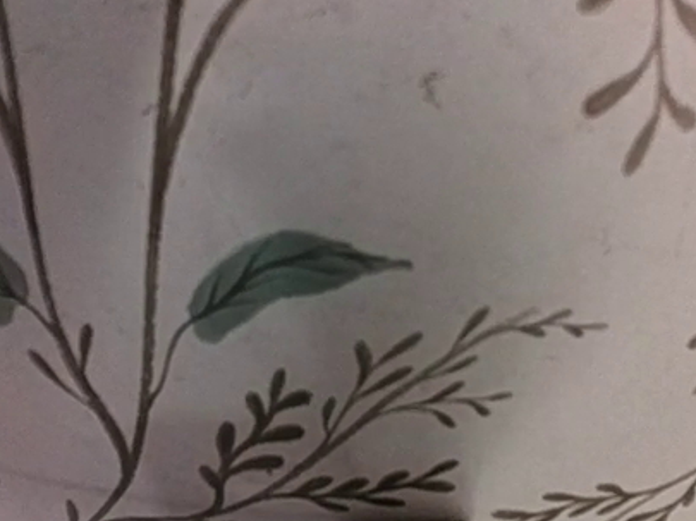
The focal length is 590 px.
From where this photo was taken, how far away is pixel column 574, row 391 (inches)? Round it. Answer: That's 3 inches.
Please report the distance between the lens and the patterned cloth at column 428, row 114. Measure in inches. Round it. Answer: Roughly 2 inches from the viewpoint.
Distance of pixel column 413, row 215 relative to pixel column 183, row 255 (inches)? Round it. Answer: Just about 1 inch.
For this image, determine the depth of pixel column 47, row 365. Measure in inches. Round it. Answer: About 3 inches.
